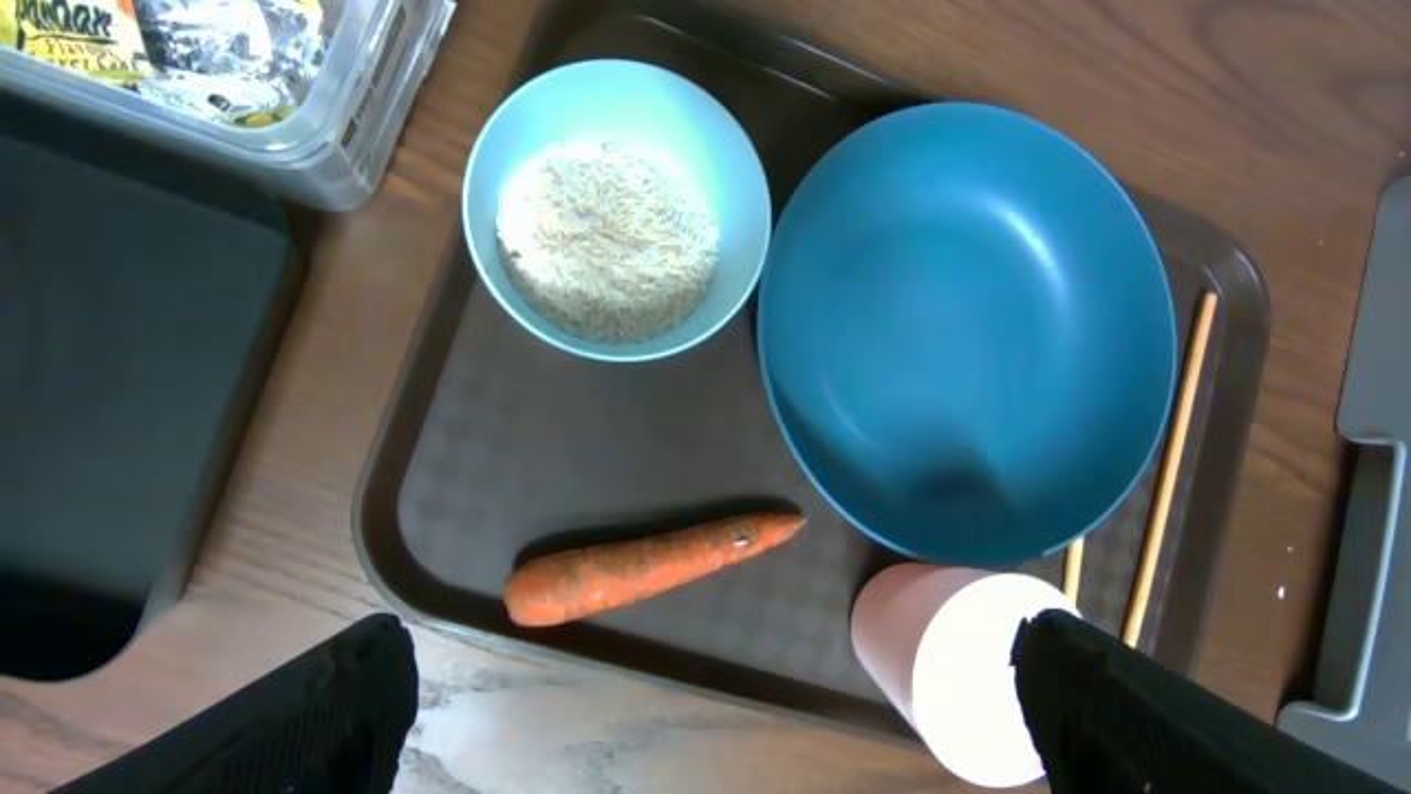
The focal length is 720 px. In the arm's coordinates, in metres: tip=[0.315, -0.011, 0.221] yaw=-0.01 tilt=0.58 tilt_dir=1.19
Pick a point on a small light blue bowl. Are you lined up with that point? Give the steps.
Small light blue bowl: pixel (600, 100)
Where the gripper would land: (587, 512)
Gap right in the image ~ -0.002 m
Gap up in the image ~ 0.171 m
Image right, in the arm's axes = (cos(yaw), sin(yaw)) = (cos(-0.01), sin(-0.01)) = (1.000, -0.010)
Image up, in the arm's axes = (-sin(yaw), cos(yaw)) = (0.010, 1.000)
Move = gap right * image right + gap up * image up = -0.002 * (1.000, -0.010) + 0.171 * (0.010, 1.000) = (0.000, 0.171) m
Goal = tip + move = (0.315, -0.011) + (0.000, 0.171) = (0.315, 0.160) m
Distance to move = sqrt(0.000**2 + 0.171**2) = 0.171 m
Lined up (within 0.02 m)? 0.171 >= 0.02, so no
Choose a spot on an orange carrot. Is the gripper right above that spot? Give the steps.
Orange carrot: pixel (580, 583)
Where the gripper would land: (587, 512)
Gap right in the image ~ -0.004 m
Gap up in the image ~ -0.025 m
Image right, in the arm's axes = (cos(yaw), sin(yaw)) = (cos(-0.01), sin(-0.01)) = (1.000, -0.010)
Image up, in the arm's axes = (-sin(yaw), cos(yaw)) = (0.010, 1.000)
Move = gap right * image right + gap up * image up = -0.004 * (1.000, -0.010) + (-0.025) * (0.010, 1.000) = (-0.004, -0.025) m
Goal = tip + move = (0.315, -0.011) + (-0.004, -0.025) = (0.311, -0.036) m
Distance to move = sqrt((-0.004)**2 + (-0.025)**2) = 0.025 m
Lined up (within 0.02 m)? 0.025 >= 0.02, so no
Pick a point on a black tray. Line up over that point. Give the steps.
Black tray: pixel (525, 464)
Where the gripper would land: (587, 512)
Gap right in the image ~ -0.027 m
Gap up in the image ~ 0.022 m
Image right, in the arm's axes = (cos(yaw), sin(yaw)) = (cos(-0.01), sin(-0.01)) = (1.000, -0.010)
Image up, in the arm's axes = (-sin(yaw), cos(yaw)) = (0.010, 1.000)
Move = gap right * image right + gap up * image up = -0.027 * (1.000, -0.010) + 0.022 * (0.010, 1.000) = (-0.027, 0.022) m
Goal = tip + move = (0.315, -0.011) + (-0.027, 0.022) = (0.288, 0.011) m
Distance to move = sqrt((-0.027)**2 + 0.022**2) = 0.035 m
Lined up before the move (within 0.02 m)? 0.035 >= 0.02, so no
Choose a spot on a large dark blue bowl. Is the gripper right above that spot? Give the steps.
Large dark blue bowl: pixel (966, 318)
Where the gripper would land: (587, 512)
Gap right in the image ~ 0.183 m
Gap up in the image ~ 0.096 m
Image right, in the arm's axes = (cos(yaw), sin(yaw)) = (cos(-0.01), sin(-0.01)) = (1.000, -0.010)
Image up, in the arm's axes = (-sin(yaw), cos(yaw)) = (0.010, 1.000)
Move = gap right * image right + gap up * image up = 0.183 * (1.000, -0.010) + 0.096 * (0.010, 1.000) = (0.184, 0.094) m
Goal = tip + move = (0.315, -0.011) + (0.184, 0.094) = (0.499, 0.083) m
Distance to move = sqrt(0.184**2 + 0.094**2) = 0.207 m
Lined up (within 0.02 m)? 0.207 >= 0.02, so no
